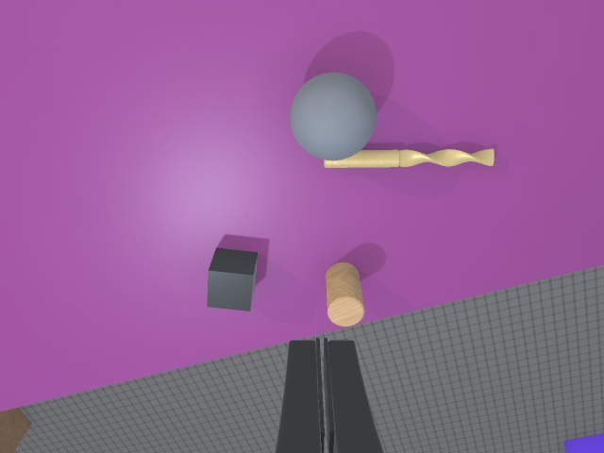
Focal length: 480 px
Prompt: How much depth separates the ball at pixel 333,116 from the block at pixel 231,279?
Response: 3.2 inches

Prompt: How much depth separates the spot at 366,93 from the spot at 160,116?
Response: 1.9 inches

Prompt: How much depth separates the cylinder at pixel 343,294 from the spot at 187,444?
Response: 58.2 inches

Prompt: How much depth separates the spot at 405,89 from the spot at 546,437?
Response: 57.2 inches

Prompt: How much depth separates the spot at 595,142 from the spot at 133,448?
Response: 59.3 inches

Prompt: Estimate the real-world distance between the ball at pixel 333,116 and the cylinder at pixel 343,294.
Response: 5.4 inches

